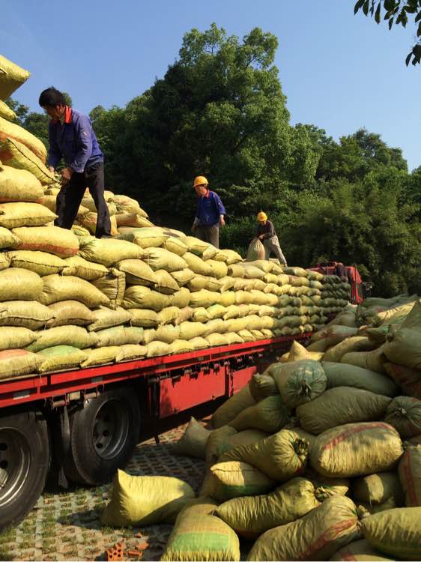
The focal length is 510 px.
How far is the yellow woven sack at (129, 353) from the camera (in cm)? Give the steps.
Edge pixels: (115, 356), (147, 351)
True size ~ 25.7 cm
Size in the image = sqrt((147 - 115)**2 + (356 - 351)**2) = 32 px
Distance = focal length * true size / size in the image = 510 * 25.7 / 32 = 409.6 cm
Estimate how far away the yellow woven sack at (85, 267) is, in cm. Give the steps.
Edge pixels: (64, 260), (108, 271)
True size ~ 35.6 cm
Size in the image = sqrt((108 - 64)**2 + (271 - 260)**2) = 45 px
Distance = focal length * true size / size in the image = 510 * 35.6 / 45 = 403.5 cm
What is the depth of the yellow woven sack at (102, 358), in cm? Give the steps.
Edge pixels: (80, 367), (118, 347)
True size ~ 32.4 cm
Size in the image = sqrt((118 - 80)**2 + (367 - 347)**2) = 43 px
Distance = focal length * true size / size in the image = 510 * 32.4 / 43 = 384.3 cm
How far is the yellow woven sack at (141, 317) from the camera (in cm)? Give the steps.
Edge pixels: (130, 317), (159, 319)
True size ~ 25.3 cm
Size in the image = sqrt((159 - 130)**2 + (319 - 317)**2) = 29 px
Distance = focal length * true size / size in the image = 510 * 25.3 / 29 = 444.9 cm
